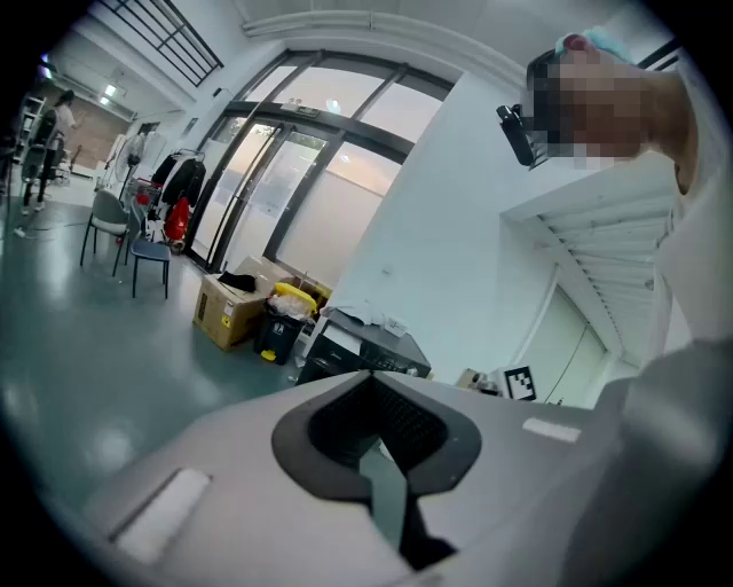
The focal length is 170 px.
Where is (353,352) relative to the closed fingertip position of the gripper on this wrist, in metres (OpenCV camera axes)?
(-0.065, 0.188, 0.532)

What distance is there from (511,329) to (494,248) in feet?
3.16

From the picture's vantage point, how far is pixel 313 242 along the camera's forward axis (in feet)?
6.19

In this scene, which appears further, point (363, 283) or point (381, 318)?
point (363, 283)

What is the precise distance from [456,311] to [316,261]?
1.59 meters

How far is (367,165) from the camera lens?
1.79m

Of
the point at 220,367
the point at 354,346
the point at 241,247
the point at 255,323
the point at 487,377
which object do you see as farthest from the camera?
the point at 241,247

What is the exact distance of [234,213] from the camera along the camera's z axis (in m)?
1.81

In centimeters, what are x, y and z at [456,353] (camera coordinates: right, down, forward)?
(94.5, 68.6, 167.8)

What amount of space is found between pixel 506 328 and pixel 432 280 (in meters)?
1.10

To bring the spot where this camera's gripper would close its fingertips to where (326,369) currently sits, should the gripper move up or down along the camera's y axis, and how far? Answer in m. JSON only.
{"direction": "down", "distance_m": 0.264}

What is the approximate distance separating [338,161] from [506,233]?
6.898ft

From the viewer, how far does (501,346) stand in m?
1.67

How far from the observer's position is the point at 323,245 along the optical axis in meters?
1.89

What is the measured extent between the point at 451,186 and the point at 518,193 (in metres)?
0.70

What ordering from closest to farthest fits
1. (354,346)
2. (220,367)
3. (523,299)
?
(354,346) < (220,367) < (523,299)

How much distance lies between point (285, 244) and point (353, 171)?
1179mm

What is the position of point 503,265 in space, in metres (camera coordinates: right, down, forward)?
(1.449, -0.262, 1.574)

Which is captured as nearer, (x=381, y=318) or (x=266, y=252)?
(x=381, y=318)

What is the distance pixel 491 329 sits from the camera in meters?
1.65

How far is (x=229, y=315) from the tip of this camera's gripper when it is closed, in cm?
143.5

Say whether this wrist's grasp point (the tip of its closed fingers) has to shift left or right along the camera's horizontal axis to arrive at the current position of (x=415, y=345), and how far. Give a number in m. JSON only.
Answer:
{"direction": "right", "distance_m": 0.292}

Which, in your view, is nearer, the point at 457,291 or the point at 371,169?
the point at 457,291

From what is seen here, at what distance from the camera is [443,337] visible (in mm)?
1662

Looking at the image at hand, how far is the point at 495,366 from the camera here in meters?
1.69

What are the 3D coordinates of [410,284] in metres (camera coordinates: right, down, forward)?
(0.403, -0.047, 1.616)

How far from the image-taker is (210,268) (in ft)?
6.20
